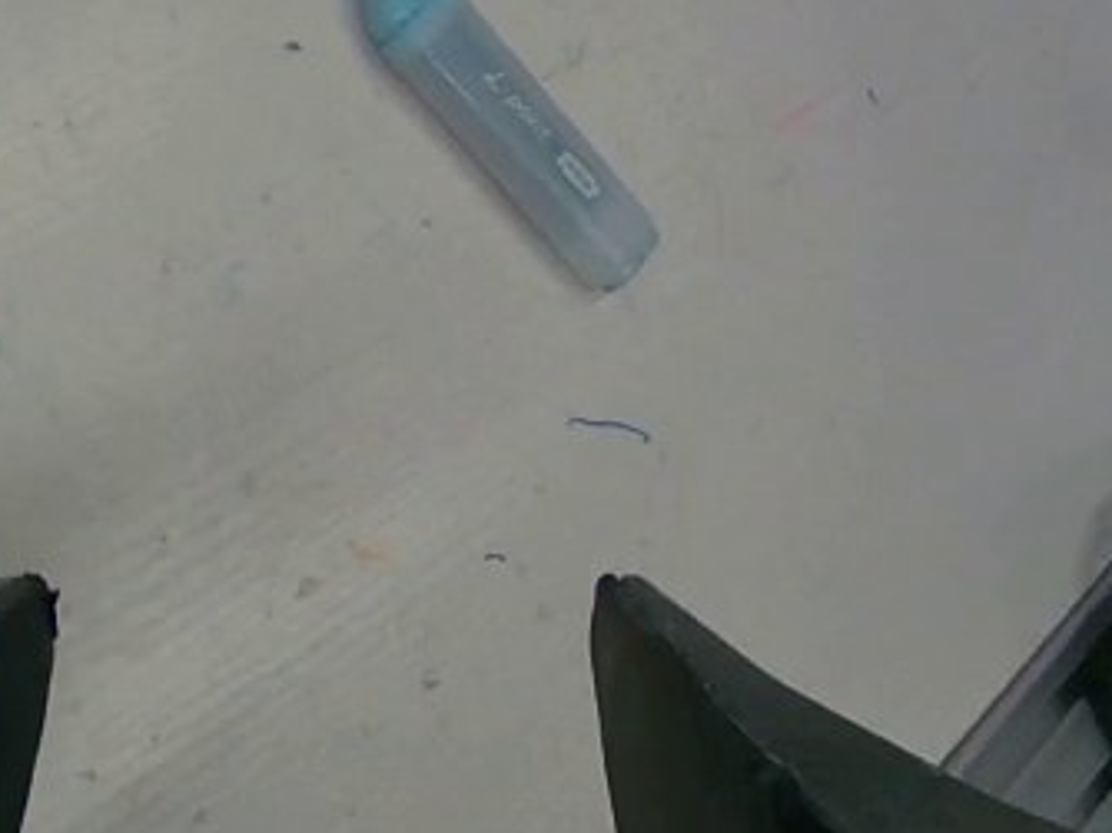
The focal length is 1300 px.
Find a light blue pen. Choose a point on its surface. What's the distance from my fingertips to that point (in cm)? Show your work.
Where the fingertips would meet: pixel (328, 590), depth ≈ 14.8 cm
Light blue pen: pixel (426, 31), depth ≈ 28.3 cm
Ahead = object depth - fingertip depth = 28.3 - 14.8 = 13.5 cm
Right of the fingertips ≈ 1.4 cm
Down from the fingertips ≈ -10.0 cm
Distance = √(ahead² + right² + down²) = √(13.5² + 1.4² + (-10.0)²) = 16.9 cm
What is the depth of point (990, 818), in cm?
8.1
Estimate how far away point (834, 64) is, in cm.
36.0
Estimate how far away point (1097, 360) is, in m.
0.402
